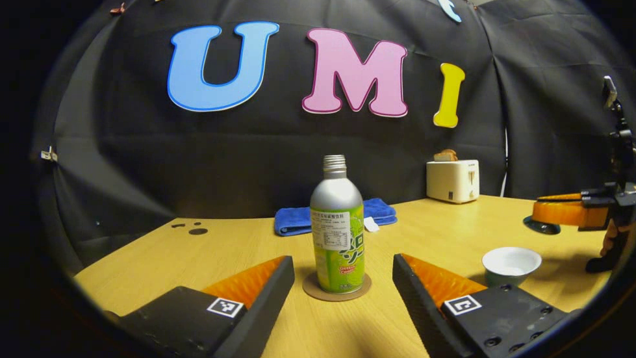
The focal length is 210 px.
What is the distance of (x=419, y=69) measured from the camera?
1.992 feet

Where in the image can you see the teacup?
(510,264)

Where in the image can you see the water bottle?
(336,230)

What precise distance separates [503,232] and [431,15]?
100.2 centimetres

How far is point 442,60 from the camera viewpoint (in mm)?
597

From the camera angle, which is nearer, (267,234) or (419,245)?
(419,245)

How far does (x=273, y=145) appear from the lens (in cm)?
57.8

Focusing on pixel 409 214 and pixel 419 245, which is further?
pixel 409 214

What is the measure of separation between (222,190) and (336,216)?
48.0 centimetres

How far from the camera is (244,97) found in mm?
513

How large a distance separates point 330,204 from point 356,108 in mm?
468

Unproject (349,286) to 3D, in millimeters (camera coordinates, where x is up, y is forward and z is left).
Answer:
(-160, 237, -37)

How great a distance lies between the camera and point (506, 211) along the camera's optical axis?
1.437ft

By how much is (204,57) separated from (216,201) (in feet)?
1.653

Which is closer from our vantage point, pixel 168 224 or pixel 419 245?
pixel 419 245

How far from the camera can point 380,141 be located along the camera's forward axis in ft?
2.109

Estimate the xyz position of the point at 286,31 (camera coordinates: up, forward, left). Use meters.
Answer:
(0.512, 0.487, 0.115)

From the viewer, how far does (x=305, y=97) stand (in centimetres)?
55.3

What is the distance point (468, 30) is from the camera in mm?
566
